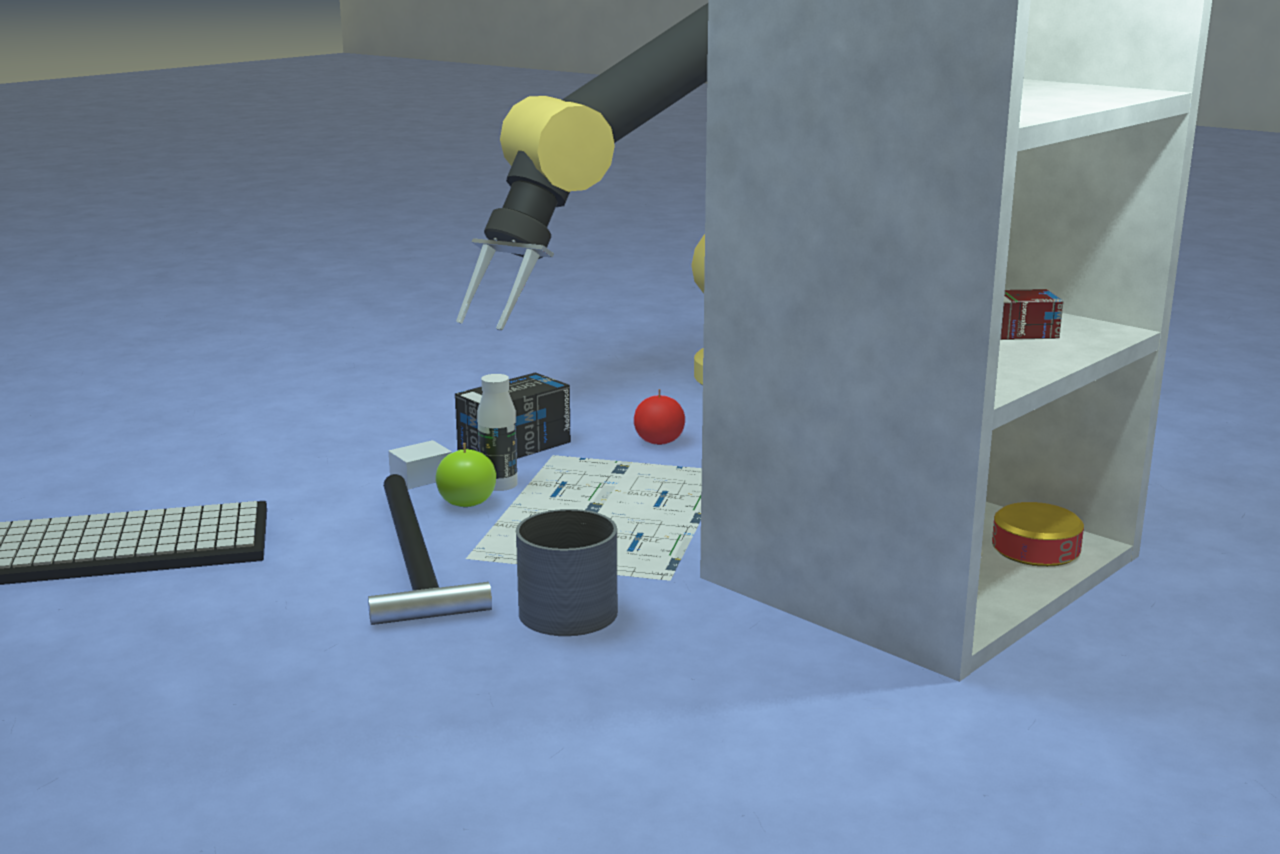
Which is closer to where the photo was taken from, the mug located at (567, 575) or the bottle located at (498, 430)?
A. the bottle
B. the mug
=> B.
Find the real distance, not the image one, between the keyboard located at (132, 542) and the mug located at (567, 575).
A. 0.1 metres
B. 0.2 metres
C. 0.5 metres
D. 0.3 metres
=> C.
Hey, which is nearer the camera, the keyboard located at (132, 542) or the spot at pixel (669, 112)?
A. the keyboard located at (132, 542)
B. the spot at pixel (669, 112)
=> A.
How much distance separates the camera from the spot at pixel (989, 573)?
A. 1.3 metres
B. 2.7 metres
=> A.
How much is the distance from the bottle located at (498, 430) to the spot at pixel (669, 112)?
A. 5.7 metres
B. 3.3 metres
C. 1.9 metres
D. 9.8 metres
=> B.
